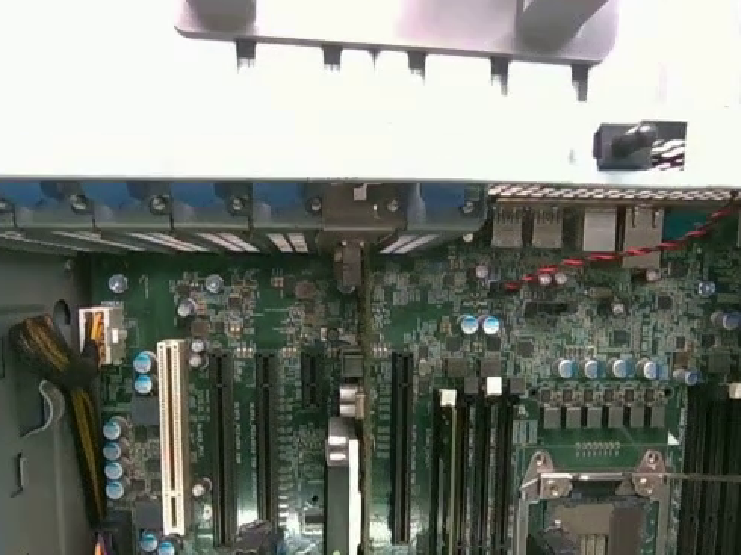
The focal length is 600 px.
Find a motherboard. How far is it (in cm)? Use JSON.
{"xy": [413, 409], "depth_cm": 27.8}
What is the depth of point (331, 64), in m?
0.279
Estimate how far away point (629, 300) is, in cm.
28.0
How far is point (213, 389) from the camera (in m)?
0.265
